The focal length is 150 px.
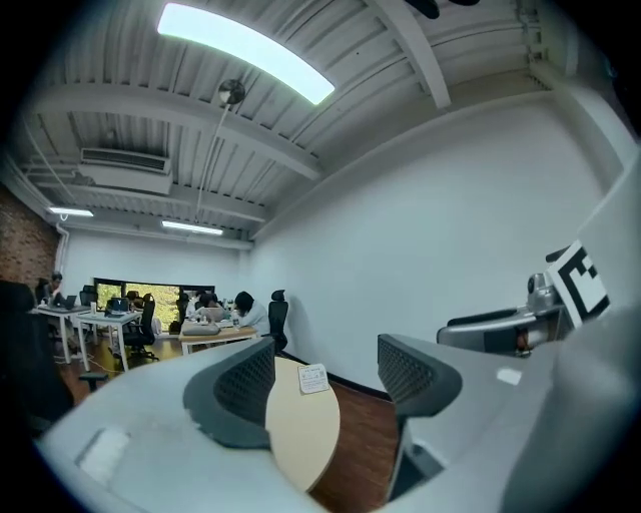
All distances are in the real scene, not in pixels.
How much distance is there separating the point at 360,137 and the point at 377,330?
2070 millimetres

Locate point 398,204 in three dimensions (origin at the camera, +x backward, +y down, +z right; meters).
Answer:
(-1.264, -0.521, 0.671)

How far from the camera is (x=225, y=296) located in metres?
3.756

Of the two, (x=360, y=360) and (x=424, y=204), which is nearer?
(x=424, y=204)

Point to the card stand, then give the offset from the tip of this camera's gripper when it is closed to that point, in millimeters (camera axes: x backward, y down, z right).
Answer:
[312,377], offset (-405, 406, -56)

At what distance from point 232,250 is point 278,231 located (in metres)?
2.192

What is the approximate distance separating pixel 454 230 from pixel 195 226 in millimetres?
3617

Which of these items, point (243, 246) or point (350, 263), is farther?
point (243, 246)

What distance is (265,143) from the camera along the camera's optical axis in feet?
4.150

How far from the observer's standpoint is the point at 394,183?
1.294 meters

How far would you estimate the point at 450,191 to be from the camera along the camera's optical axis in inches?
37.09

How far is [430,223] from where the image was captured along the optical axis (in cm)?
106.5

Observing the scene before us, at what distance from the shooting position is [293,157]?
152.9 cm

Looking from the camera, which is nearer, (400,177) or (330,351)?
(400,177)

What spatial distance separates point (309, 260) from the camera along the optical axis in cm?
206.4

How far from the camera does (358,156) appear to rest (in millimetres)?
1437

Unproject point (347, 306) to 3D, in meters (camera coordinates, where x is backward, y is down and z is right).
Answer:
(-1.579, 0.479, 0.236)

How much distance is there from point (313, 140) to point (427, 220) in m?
1.580
